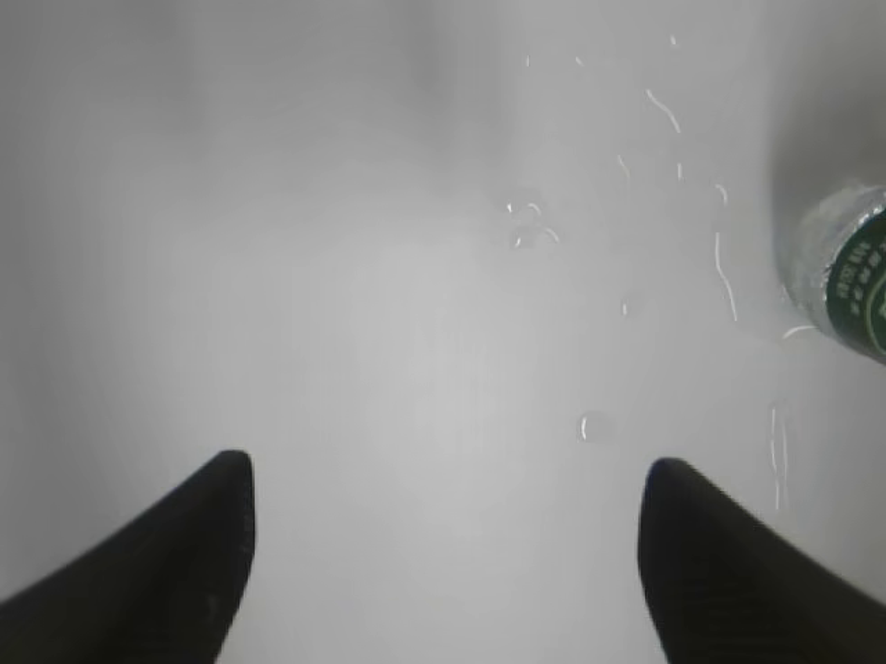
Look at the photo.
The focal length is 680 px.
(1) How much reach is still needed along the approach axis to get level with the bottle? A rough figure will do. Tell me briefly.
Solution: Looks like 4in.
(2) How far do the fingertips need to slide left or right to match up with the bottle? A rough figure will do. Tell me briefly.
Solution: Roughly 5in right for the bottle.
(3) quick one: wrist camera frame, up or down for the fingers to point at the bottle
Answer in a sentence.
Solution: That's a move up.
